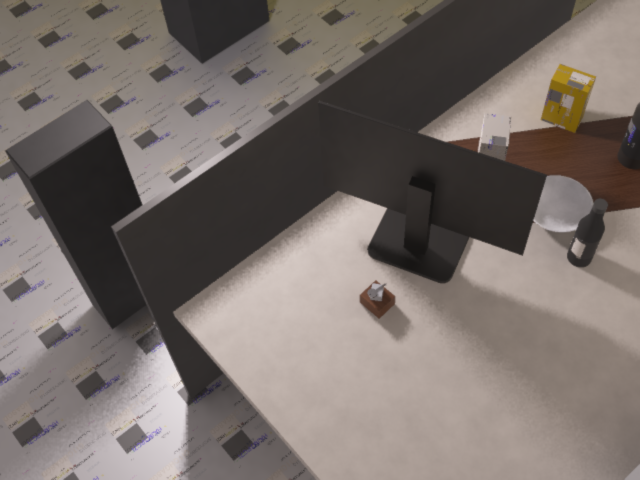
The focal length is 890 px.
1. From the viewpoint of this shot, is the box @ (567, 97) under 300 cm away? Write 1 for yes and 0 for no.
1
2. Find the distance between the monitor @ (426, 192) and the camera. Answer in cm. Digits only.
195
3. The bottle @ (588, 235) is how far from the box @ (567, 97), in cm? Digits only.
43
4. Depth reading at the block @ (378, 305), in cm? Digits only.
208
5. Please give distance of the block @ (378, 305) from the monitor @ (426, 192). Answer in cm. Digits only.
30
